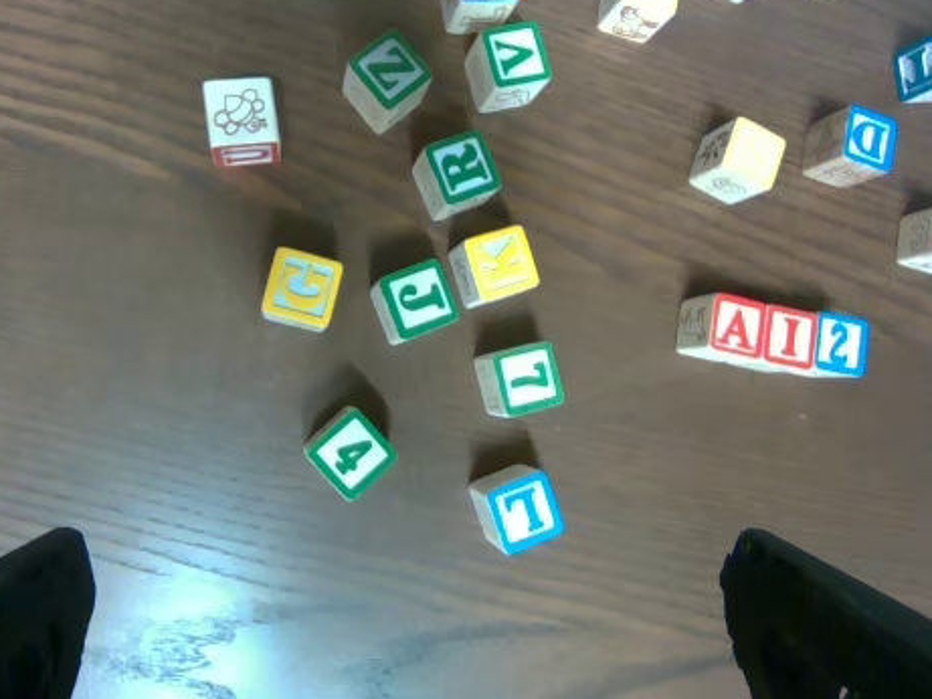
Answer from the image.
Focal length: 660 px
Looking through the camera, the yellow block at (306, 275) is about 29 centimeters away.
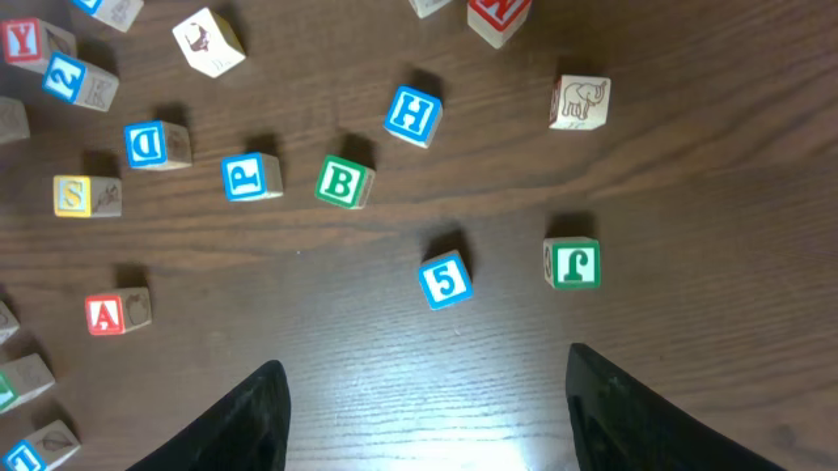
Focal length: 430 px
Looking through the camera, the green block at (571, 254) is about 27 centimeters away.
